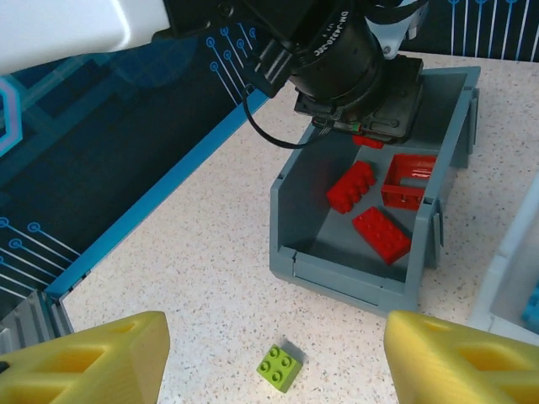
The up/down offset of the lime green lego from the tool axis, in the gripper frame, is 21.3 centimeters down.
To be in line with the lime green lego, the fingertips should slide 0.7 centimeters to the right.
